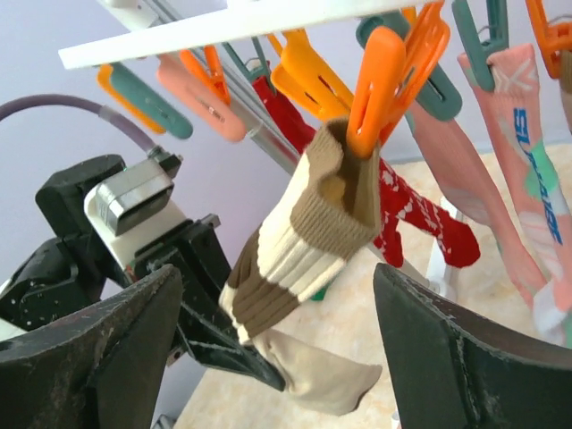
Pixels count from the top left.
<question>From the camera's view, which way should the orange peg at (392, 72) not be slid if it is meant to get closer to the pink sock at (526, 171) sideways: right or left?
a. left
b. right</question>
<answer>a.</answer>
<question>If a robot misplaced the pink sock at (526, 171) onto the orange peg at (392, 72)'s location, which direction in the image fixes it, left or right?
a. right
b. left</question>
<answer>a.</answer>
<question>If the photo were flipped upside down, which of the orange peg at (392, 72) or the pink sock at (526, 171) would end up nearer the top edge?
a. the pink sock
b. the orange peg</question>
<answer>a.</answer>
